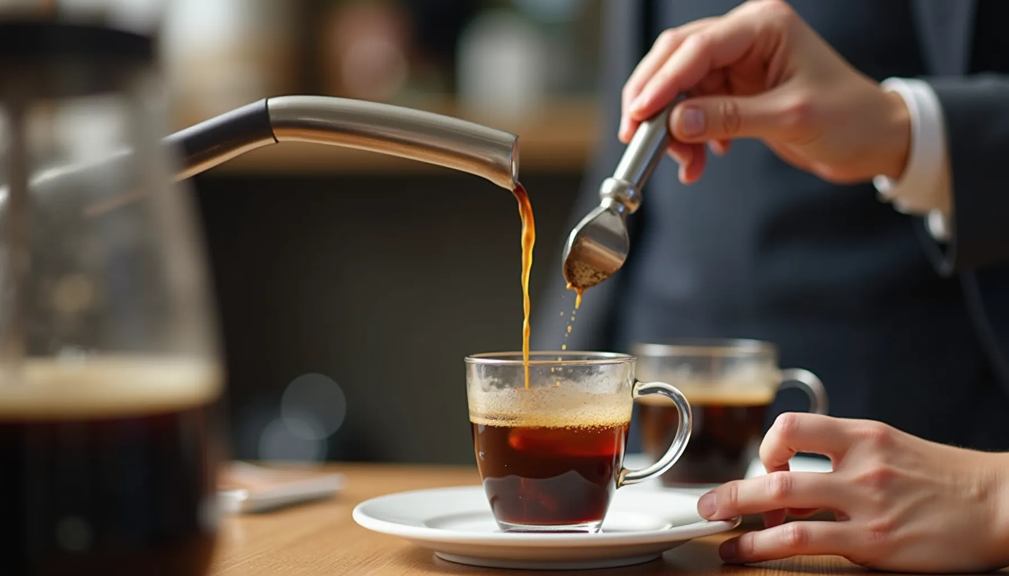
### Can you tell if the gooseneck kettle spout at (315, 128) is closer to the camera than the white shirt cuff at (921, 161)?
yes

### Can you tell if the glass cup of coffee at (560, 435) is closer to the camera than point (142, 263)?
no

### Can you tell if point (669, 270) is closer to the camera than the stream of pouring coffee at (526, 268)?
no

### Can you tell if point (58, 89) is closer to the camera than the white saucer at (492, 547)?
yes

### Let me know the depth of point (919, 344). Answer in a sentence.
The z-distance from the camera to point (919, 344) is 116.9 cm.

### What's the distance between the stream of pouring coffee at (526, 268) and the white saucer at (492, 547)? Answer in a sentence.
The direct distance between the stream of pouring coffee at (526, 268) and the white saucer at (492, 547) works out to 14.9 cm.

